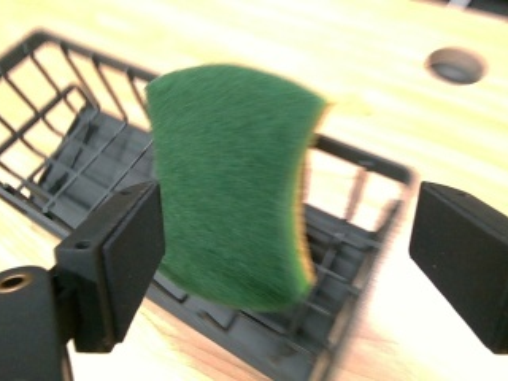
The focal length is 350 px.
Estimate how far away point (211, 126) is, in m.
0.14
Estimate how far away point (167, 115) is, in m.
0.14
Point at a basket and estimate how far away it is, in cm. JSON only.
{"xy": [70, 138], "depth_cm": 23.8}
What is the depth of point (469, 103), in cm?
28.4
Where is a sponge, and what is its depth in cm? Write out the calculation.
Pixel: (235, 116)
Edges: (222, 303), (237, 67)
Size in the image = √((237 - 222)² + (303 - 67)²) = 236 px
True size ≈ 9.7 cm
Depth = focal length · true size / size in the image = 350 · 9.7 / 236 = 14.4 cm
